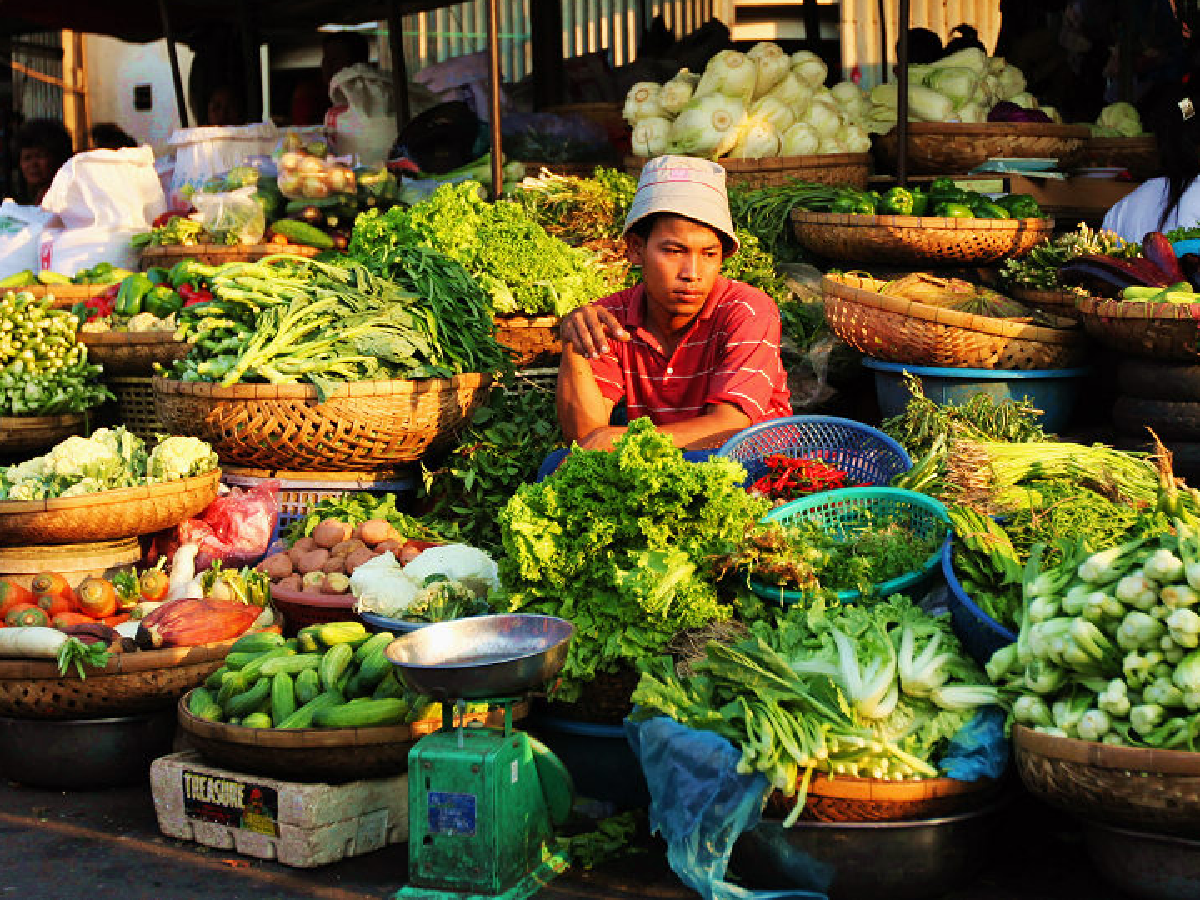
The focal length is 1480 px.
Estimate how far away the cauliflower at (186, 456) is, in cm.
509.4
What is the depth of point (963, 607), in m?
3.652
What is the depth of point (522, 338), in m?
5.914
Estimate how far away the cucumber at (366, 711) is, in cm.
371.9
